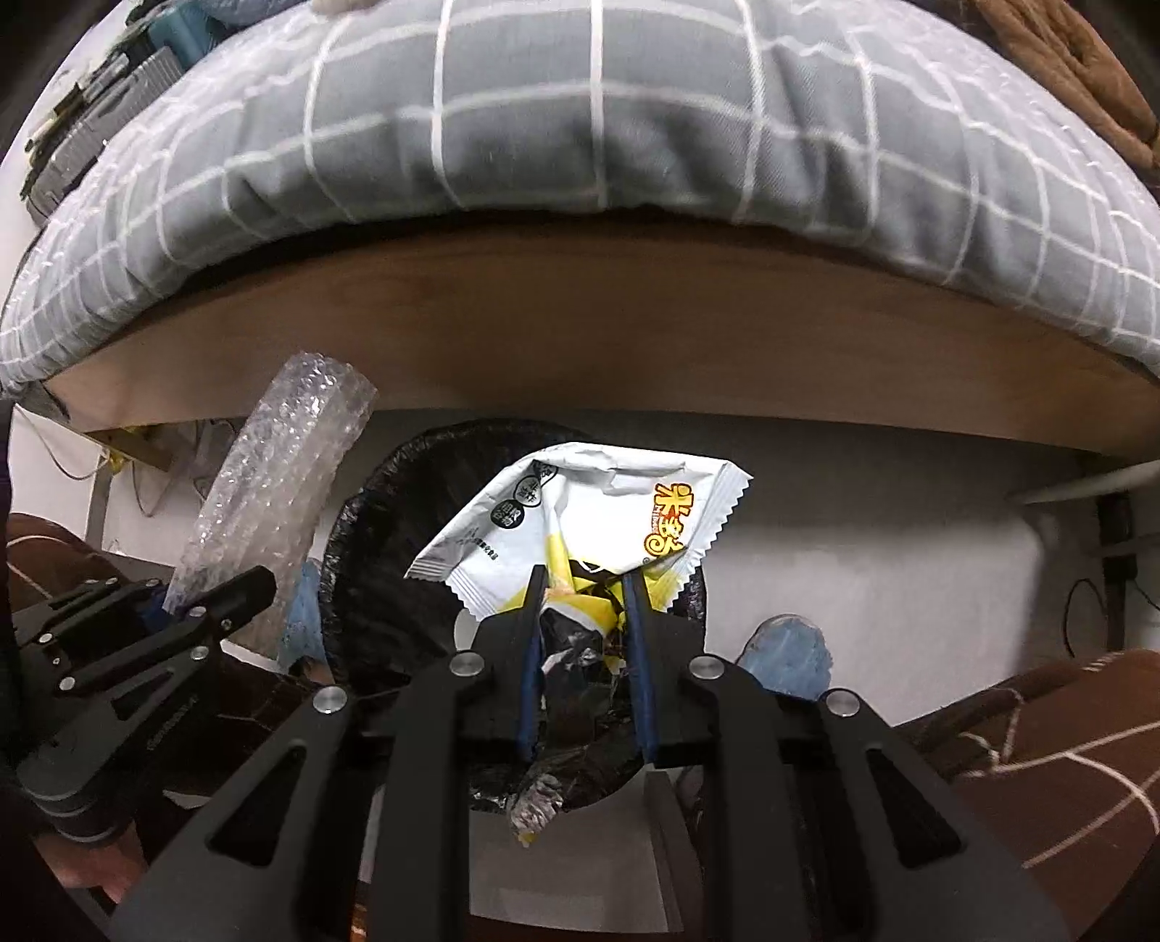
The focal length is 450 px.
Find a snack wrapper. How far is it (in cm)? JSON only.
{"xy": [589, 511], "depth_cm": 11.7}
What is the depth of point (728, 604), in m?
0.510
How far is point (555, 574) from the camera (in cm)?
10.8
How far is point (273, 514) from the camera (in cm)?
16.1
